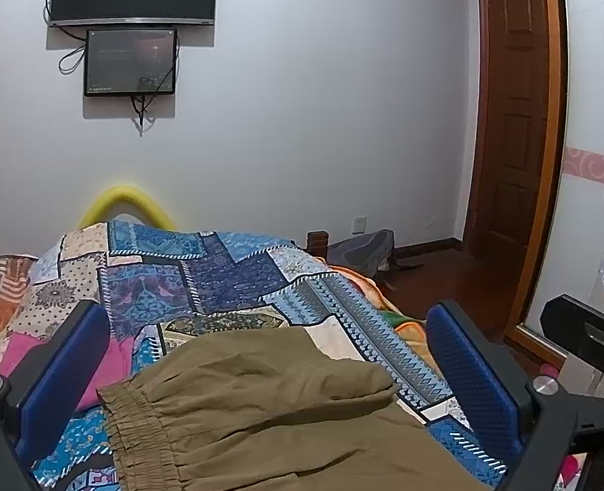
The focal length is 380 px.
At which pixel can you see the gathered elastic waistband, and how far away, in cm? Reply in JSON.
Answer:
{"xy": [148, 472], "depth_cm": 30.1}

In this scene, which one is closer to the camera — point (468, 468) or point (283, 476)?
point (283, 476)

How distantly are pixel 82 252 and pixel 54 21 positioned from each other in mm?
1083

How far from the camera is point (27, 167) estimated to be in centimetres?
133.1

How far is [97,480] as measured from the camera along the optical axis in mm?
301

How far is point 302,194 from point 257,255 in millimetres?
1112

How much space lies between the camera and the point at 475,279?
220.1cm

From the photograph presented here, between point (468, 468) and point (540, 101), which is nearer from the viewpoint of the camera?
point (468, 468)

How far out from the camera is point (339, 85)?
1871 millimetres

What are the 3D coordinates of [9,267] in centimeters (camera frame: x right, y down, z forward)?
(-87.0, 9.8, 90.0)

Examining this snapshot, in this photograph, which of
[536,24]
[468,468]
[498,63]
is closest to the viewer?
[468,468]

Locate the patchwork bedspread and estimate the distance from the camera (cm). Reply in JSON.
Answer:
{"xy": [204, 280], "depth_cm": 87.1}

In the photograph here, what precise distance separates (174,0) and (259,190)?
3.279ft

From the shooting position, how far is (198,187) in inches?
68.18

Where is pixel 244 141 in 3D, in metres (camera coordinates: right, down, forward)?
(-0.271, -0.493, 1.756)

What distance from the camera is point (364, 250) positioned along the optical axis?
1.960m

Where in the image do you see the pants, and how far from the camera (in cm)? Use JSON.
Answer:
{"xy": [266, 454], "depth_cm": 36.1}

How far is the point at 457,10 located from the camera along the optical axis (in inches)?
81.04

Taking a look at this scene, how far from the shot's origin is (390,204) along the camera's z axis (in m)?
2.312

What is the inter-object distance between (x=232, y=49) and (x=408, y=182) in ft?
4.400
